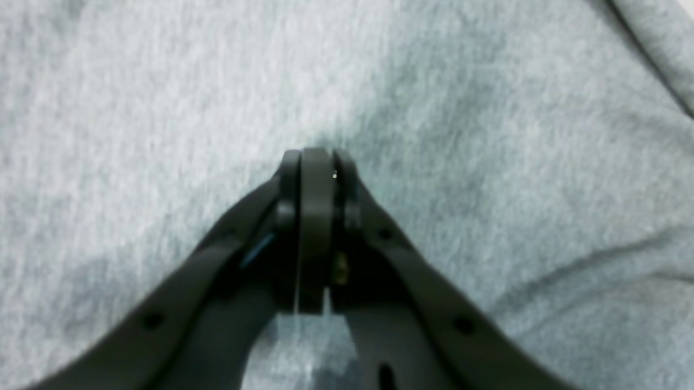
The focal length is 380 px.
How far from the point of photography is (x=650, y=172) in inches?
7.31

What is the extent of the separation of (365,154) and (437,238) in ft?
0.146

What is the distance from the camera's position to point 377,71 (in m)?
0.144

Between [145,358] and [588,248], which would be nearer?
[145,358]

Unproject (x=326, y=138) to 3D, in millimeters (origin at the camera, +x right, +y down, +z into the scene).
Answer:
(-8, -21, 140)

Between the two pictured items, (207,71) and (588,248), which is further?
(588,248)

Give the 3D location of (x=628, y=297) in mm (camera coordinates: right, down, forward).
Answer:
(133, 48, 190)

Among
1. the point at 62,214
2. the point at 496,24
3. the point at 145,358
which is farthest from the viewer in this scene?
the point at 496,24

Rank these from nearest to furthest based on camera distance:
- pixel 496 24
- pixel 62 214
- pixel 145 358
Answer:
pixel 145 358 < pixel 62 214 < pixel 496 24

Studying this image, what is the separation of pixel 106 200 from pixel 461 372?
0.119m

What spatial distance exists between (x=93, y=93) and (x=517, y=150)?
0.523 ft

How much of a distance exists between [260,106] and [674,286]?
0.216 metres

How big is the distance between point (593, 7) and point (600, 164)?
7.1 centimetres

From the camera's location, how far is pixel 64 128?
0.117 meters

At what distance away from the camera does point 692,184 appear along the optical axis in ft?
0.643

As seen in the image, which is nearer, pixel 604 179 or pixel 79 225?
pixel 79 225

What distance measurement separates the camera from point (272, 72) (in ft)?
0.444

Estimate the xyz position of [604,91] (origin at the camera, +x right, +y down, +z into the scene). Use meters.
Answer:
(0.112, -0.045, 0.174)

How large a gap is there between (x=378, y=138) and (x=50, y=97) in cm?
11.2

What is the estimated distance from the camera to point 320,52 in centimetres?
13.8

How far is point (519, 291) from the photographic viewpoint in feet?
0.556

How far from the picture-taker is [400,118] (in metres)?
0.148

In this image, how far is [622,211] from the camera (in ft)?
0.600
